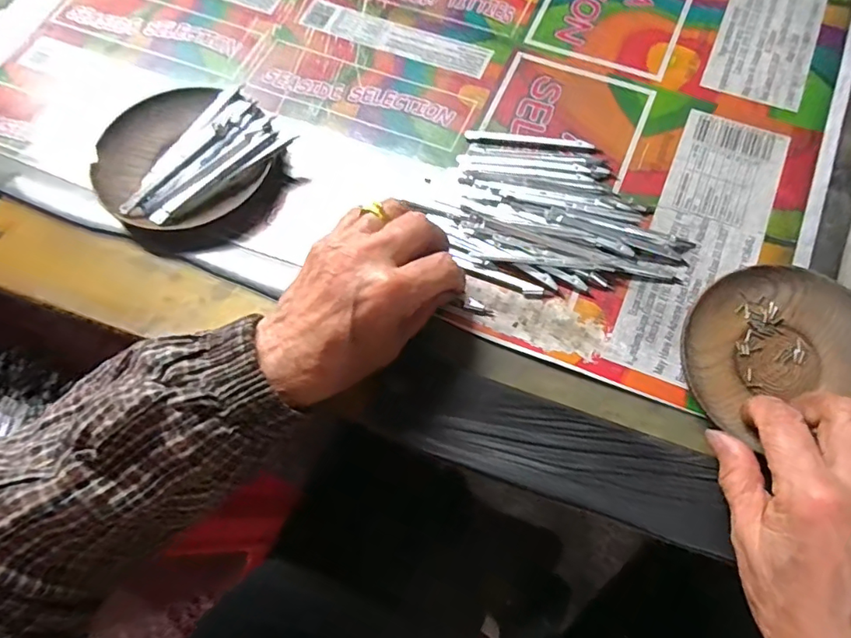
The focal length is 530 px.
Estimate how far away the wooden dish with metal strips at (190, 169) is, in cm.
35.5
